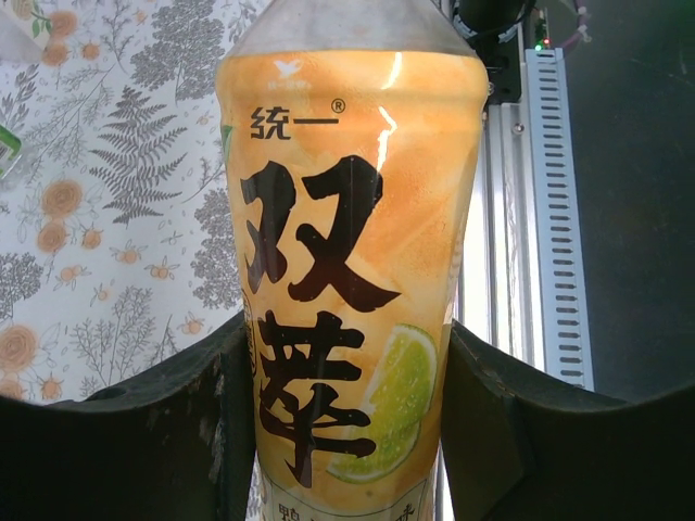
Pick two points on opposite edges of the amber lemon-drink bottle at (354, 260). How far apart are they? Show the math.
Real size ≈ 4.9 cm
Endpoints: (238, 260), (459, 260)
Apparent size = 459 - 238 = 221 px
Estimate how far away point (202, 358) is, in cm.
9.5
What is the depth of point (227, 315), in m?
0.384
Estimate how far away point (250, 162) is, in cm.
8.2
